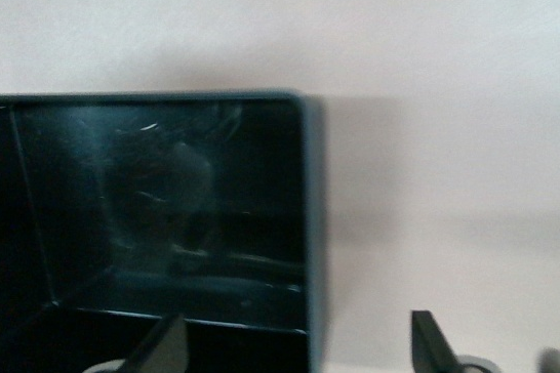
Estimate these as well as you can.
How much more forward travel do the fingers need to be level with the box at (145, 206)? Approx. 20.4 centimeters.
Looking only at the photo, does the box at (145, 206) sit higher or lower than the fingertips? Higher.
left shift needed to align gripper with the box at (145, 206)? Yes.
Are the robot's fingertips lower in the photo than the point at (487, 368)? No.
